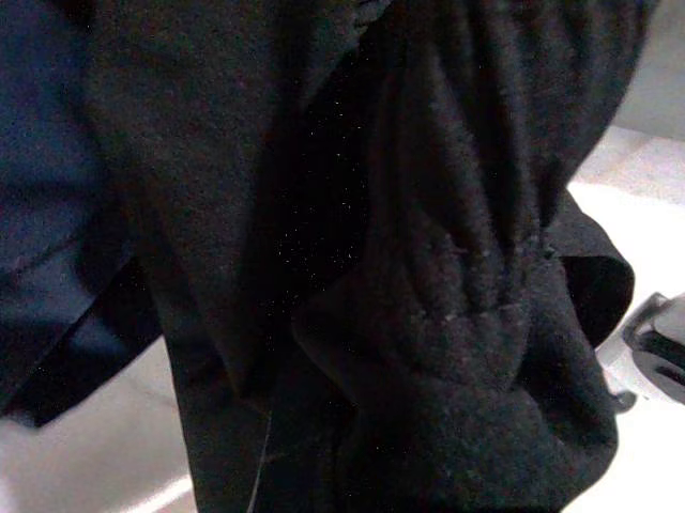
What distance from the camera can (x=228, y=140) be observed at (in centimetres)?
7.7

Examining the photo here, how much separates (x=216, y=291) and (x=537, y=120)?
0.202 ft

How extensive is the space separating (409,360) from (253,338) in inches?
1.64

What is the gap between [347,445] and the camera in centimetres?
6.1

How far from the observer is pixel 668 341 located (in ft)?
1.12

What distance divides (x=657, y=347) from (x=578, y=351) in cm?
36.3

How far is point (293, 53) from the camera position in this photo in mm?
74

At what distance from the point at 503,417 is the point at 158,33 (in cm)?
8.0

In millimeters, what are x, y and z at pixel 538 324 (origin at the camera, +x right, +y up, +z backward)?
(30, -11, -67)

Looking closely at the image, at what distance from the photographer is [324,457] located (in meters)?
0.06

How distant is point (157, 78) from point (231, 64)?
13mm

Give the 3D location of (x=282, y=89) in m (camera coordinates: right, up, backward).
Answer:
(-0.011, 0.029, -0.075)

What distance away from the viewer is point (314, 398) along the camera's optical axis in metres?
0.07

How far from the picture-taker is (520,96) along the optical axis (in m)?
0.06

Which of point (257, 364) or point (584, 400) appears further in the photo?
point (257, 364)

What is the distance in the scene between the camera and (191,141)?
0.08 meters

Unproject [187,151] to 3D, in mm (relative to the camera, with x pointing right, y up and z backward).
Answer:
(-28, 19, -77)

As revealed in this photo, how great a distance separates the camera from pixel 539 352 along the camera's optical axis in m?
0.07

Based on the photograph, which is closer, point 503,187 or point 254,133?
point 503,187

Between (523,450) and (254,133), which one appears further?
(254,133)
